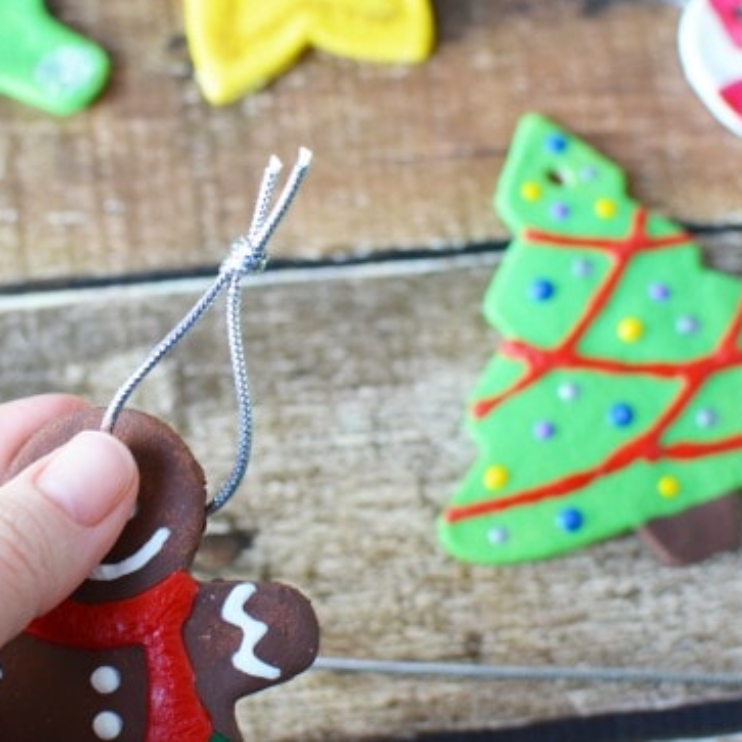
Between the salt dough ornament @ [628, 373] and the silver cord @ [227, 283], the lens is nearest to the silver cord.
